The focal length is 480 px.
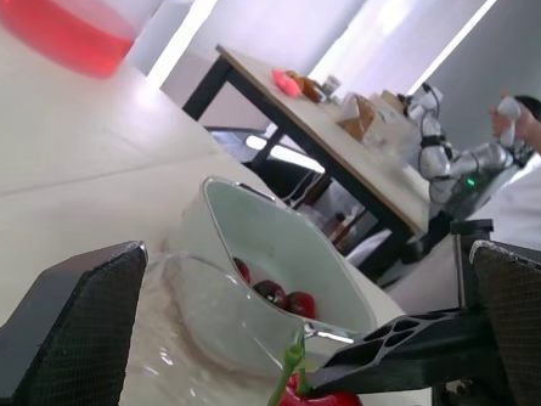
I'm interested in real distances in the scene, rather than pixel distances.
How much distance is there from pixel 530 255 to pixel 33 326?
81 millimetres

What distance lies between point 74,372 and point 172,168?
49.8 cm

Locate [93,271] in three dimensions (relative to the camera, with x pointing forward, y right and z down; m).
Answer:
(0.075, -0.028, 0.011)

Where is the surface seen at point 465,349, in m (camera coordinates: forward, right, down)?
(0.132, 0.054, 0.041)

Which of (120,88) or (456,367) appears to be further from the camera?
(120,88)

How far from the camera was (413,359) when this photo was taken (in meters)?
0.130

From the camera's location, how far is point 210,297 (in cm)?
28.6

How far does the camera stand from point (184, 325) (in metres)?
0.316

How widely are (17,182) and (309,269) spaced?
0.798ft

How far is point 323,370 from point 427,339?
0.030 m

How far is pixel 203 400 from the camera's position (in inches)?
11.51

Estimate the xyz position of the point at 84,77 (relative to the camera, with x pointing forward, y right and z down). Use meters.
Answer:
(0.612, -0.235, -0.159)

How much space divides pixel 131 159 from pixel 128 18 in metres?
0.213

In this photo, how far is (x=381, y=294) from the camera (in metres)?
0.687

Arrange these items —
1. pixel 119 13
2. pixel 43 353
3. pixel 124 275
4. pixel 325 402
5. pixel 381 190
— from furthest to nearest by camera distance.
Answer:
pixel 381 190
pixel 119 13
pixel 325 402
pixel 124 275
pixel 43 353

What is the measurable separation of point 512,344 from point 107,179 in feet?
1.324

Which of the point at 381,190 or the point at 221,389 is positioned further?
the point at 381,190

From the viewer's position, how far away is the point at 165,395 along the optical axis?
10.95 inches

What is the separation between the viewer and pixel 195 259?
12.10 inches

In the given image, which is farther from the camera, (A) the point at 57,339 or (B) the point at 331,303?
(B) the point at 331,303

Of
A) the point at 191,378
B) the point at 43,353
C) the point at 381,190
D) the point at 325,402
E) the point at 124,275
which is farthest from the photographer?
the point at 381,190

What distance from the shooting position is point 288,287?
0.429 meters

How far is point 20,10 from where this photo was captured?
0.572 metres
